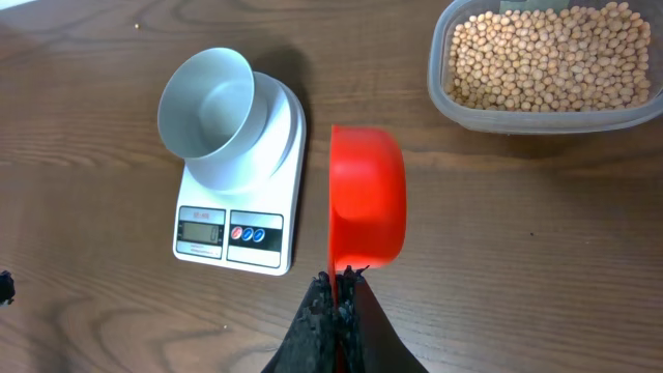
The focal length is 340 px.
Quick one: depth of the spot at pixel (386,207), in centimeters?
10.0

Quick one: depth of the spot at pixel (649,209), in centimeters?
25.9

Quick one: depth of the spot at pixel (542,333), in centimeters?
26.6

